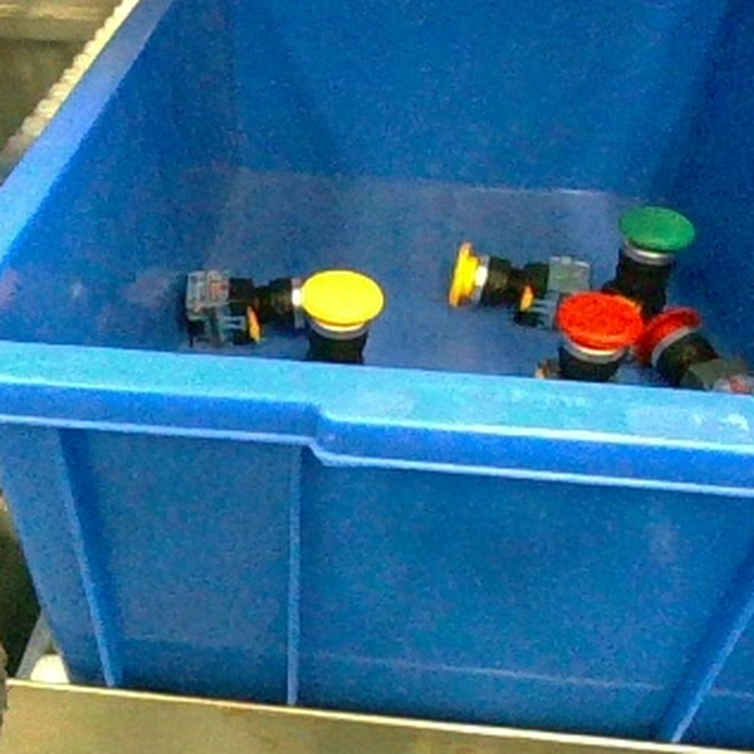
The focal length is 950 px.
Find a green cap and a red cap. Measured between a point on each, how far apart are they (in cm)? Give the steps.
Green cap: pixel (662, 231), depth ≈ 54.0 cm
Red cap: pixel (602, 322), depth ≈ 48.5 cm
Gap across the image ≈ 7.9 cm
Depth gap = 54.0 - 48.5 = 5.5 cm
Distance = √(gap across the image² + depth gap²) = √(7.9² + 5.5²) = 9.6 cm
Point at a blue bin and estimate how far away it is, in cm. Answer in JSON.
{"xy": [434, 533], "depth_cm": 27.1}
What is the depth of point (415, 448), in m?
0.232
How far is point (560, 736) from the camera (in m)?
0.316
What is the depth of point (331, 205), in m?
0.666
